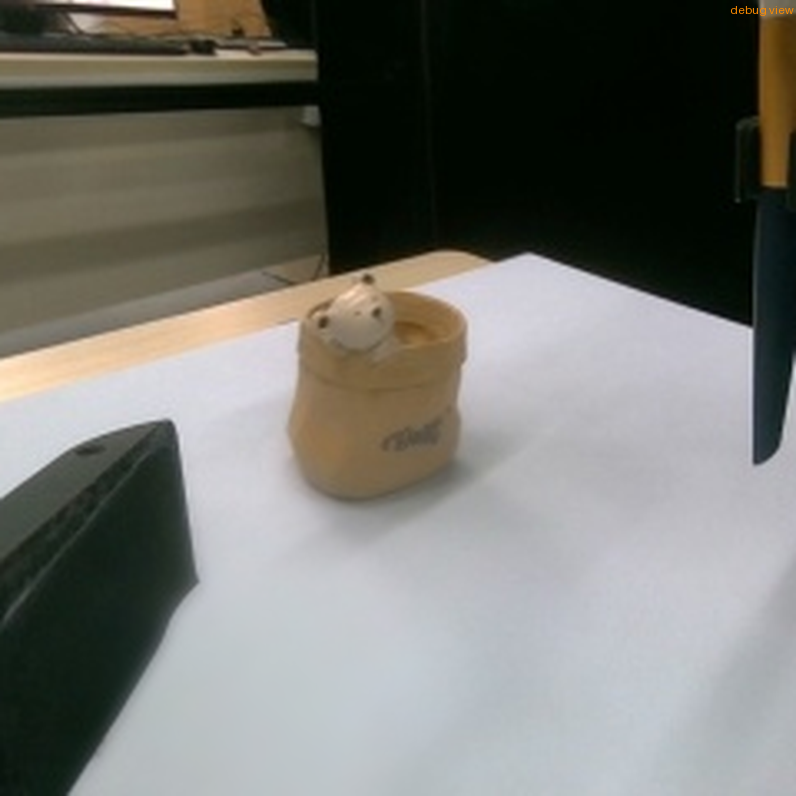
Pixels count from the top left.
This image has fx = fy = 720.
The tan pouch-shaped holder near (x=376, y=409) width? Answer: Roughly 2.8 inches
